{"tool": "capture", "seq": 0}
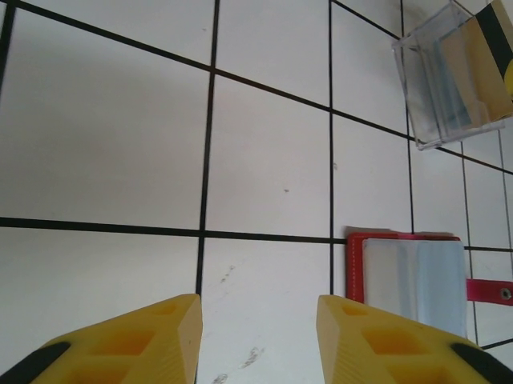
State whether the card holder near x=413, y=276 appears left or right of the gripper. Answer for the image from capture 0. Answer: right
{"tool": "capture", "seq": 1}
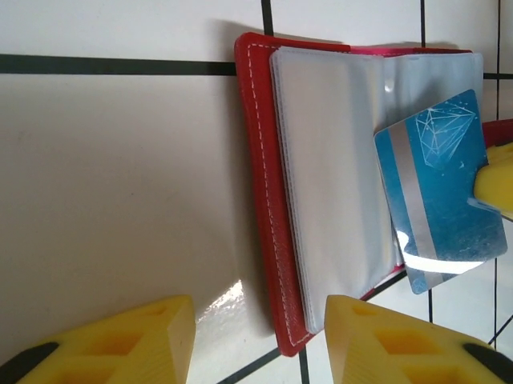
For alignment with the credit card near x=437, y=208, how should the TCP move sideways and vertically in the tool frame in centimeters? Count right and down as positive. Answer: [8.3, -0.1]
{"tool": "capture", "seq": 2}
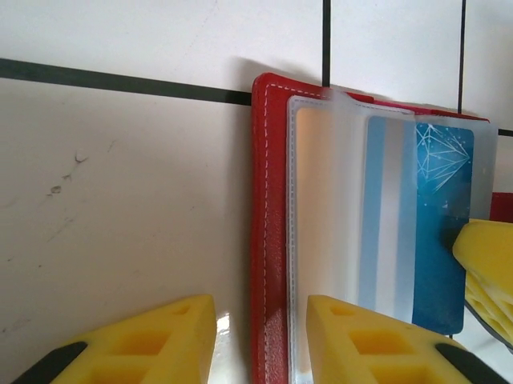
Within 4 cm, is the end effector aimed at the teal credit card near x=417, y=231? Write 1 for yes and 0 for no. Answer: 0
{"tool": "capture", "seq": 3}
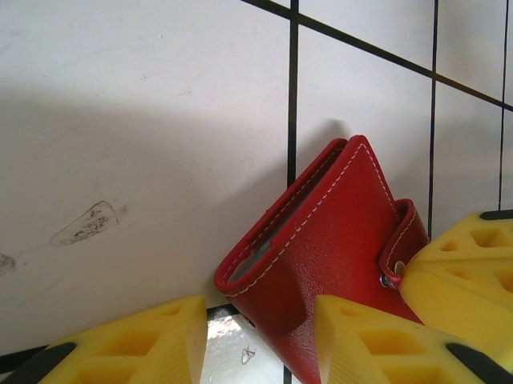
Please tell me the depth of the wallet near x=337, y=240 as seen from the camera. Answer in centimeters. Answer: 10.7
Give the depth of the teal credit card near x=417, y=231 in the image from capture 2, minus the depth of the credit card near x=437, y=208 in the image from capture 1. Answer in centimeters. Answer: -2.0
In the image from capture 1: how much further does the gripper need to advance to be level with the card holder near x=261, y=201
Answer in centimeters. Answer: 1.8
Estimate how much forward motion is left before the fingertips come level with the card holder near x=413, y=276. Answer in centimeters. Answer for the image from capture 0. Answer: 13.5
